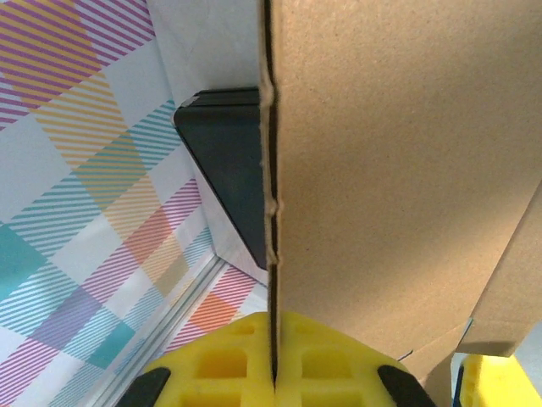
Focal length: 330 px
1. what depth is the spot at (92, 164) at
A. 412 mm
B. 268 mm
A
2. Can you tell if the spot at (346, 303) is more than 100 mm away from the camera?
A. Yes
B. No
A
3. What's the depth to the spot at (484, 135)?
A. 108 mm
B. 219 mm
A
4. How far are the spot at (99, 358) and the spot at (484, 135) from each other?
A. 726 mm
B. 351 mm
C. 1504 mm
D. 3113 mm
A
